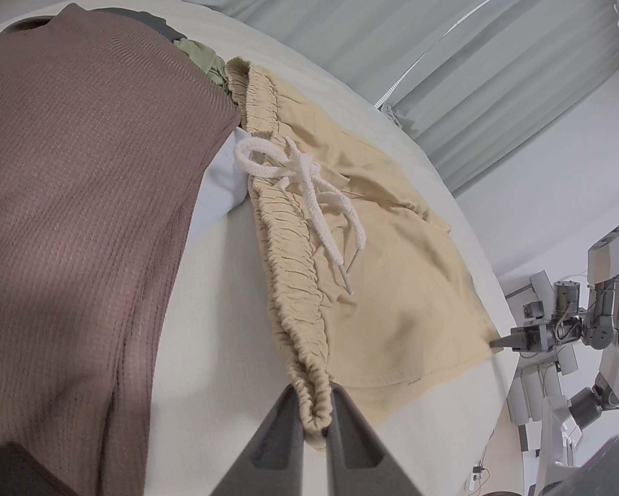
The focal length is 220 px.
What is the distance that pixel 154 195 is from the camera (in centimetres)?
9.3

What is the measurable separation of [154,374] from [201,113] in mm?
160

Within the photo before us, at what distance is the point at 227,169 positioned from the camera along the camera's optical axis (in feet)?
0.486

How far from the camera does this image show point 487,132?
1.352 metres

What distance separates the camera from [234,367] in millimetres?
100

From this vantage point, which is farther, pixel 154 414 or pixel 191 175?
pixel 191 175

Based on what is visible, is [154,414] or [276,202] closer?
[154,414]

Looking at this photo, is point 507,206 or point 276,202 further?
point 507,206

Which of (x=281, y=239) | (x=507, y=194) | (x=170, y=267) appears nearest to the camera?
(x=170, y=267)

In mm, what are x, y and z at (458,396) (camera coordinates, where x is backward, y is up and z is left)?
(-206, -181, -189)

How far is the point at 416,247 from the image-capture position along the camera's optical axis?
0.268 m

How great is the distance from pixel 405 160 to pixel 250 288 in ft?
2.418

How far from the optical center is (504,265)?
1.681 metres

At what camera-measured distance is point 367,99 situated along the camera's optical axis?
117.2 cm

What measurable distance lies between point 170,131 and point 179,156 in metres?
0.018

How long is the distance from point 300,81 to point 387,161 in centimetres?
28.3

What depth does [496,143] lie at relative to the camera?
56.63 inches

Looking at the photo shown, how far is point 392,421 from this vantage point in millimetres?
134

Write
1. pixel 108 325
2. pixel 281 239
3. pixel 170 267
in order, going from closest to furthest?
pixel 108 325
pixel 170 267
pixel 281 239

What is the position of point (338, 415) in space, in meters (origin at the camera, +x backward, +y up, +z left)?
(-0.061, -0.056, -0.010)

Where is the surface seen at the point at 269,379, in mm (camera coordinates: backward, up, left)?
(-107, -71, 22)

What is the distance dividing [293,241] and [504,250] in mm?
2410

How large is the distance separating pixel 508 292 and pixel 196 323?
2.643m
